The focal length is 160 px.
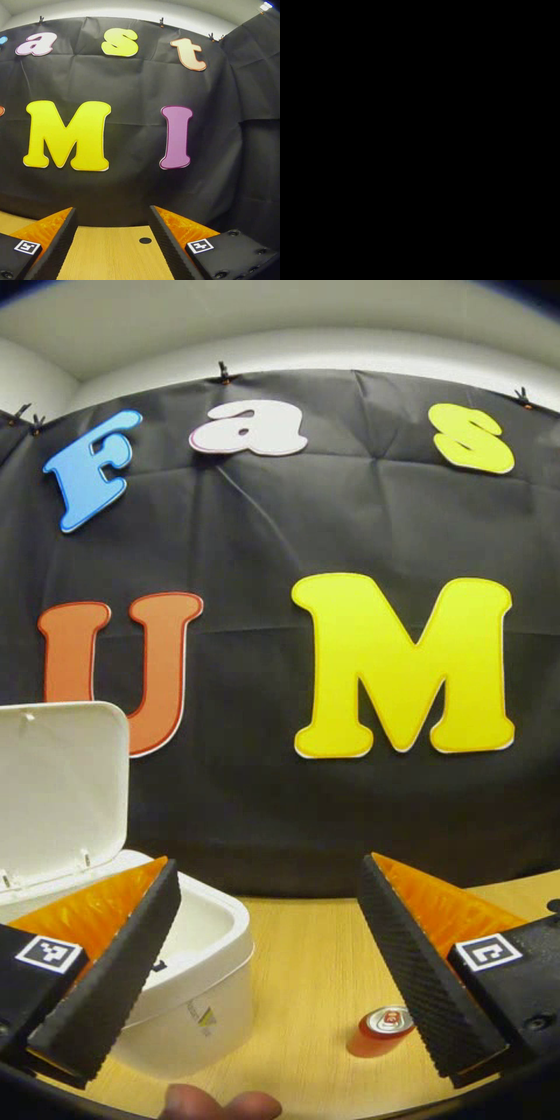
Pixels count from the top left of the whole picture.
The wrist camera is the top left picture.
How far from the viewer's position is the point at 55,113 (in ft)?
1.730

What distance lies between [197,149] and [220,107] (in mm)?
305

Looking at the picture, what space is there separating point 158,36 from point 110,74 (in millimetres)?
486

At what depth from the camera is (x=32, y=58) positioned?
50.3cm

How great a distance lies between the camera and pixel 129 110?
1.978 ft

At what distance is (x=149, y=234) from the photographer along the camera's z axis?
0.585 metres

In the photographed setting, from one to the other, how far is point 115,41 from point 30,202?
1002mm

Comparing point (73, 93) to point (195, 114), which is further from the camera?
point (195, 114)

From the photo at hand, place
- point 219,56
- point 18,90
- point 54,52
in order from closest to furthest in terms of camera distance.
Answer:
point 18,90
point 54,52
point 219,56

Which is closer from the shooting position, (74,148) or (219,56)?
(74,148)

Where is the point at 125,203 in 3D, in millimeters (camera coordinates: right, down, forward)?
(-55, 305, 596)

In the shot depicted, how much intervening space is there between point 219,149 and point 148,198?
1.411 feet

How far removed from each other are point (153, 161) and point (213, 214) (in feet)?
1.672

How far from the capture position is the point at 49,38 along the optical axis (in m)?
0.530

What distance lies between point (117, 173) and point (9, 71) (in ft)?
2.497

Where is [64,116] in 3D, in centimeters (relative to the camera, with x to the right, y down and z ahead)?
(-29.2, -10.5, 53.6)

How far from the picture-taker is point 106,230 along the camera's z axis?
0.584 metres

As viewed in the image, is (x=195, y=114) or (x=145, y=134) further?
(x=195, y=114)

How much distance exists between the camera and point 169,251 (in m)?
0.079

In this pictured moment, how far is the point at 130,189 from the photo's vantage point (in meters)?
0.590

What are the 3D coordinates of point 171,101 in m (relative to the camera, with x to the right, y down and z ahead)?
(0.145, -0.193, 0.657)

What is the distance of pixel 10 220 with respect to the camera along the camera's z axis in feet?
1.397

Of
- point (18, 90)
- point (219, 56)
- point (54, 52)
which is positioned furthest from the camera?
point (219, 56)
